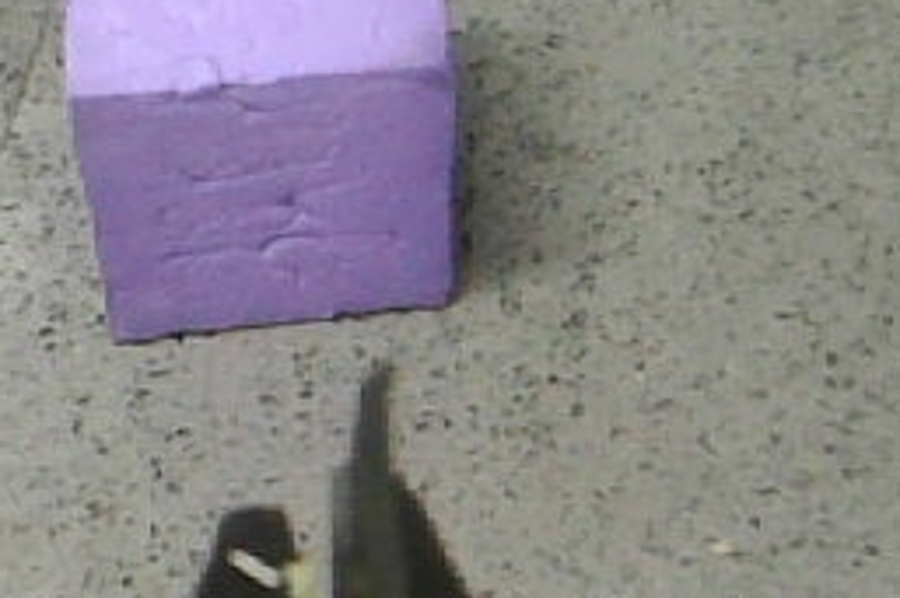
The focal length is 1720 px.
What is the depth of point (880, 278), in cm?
29.6
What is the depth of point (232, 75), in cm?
25.3
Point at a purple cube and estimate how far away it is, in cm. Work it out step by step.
Location: (253, 1)
Opposite edges: (72, 97), (452, 67)
Apparent size = √((452 - 72)² + (97 - 67)²) = 381 px
True size ≈ 5.6 cm
Distance from the camera = focal length · true size / apparent size = 1720 · 5.6 / 381 = 25.3 cm
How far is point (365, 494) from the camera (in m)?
0.114
